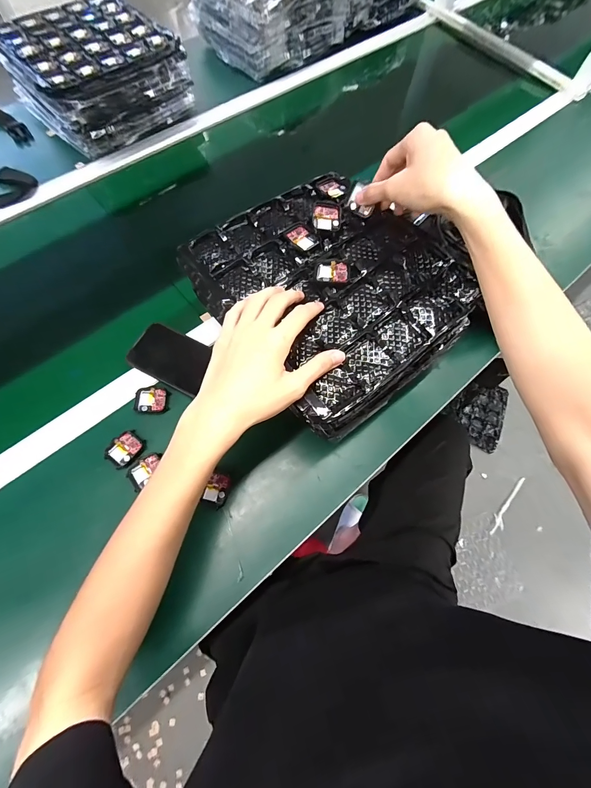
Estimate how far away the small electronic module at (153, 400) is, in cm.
46.4
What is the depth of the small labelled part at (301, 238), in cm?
41.5
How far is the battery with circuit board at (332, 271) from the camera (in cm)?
39.4
